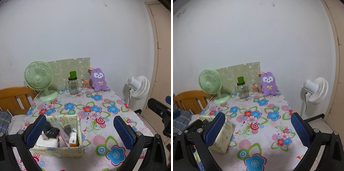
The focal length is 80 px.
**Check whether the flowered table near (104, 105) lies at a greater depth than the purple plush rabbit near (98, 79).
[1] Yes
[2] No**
2

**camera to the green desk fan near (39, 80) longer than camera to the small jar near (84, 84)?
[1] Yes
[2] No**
2

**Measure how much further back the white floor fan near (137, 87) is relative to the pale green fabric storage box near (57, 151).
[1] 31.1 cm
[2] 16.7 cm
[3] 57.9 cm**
3

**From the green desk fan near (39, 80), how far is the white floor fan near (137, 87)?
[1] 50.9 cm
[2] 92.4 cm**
2

